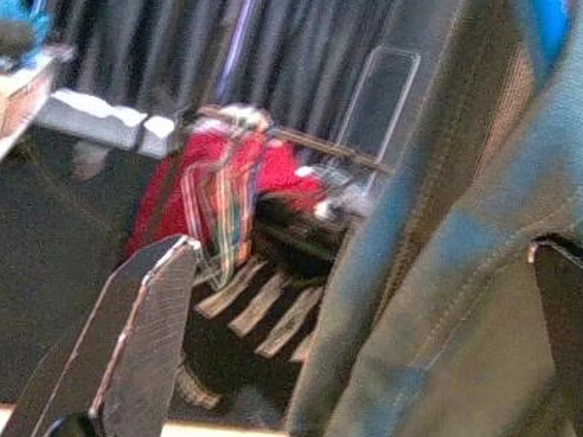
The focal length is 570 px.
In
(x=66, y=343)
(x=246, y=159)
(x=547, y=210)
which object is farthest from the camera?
(x=246, y=159)

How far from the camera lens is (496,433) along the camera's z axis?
118 mm

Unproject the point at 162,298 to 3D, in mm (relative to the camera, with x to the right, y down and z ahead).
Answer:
(-20, 13, 91)

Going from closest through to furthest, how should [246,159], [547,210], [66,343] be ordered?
1. [66,343]
2. [547,210]
3. [246,159]

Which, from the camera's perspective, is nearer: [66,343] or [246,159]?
[66,343]

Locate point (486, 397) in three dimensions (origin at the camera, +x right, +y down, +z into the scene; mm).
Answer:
(40, 36, 115)

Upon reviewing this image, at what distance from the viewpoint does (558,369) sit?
9.4 cm

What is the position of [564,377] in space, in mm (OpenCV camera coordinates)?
(45, 26, 91)

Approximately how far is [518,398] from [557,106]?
0.06m

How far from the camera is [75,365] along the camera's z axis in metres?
0.07

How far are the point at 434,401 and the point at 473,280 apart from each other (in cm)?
2.8

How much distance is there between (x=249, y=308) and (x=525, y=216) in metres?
0.88

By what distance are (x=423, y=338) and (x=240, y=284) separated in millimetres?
859

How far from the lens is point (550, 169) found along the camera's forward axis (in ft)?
0.34

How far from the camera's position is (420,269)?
0.401ft

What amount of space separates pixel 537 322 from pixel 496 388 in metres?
0.02

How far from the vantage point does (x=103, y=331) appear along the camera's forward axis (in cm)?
7.9

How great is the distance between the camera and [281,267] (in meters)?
0.96

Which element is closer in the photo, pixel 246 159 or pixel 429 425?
pixel 429 425

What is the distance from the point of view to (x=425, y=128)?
0.13 metres

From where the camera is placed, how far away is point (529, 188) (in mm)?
106

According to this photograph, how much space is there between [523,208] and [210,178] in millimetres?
865
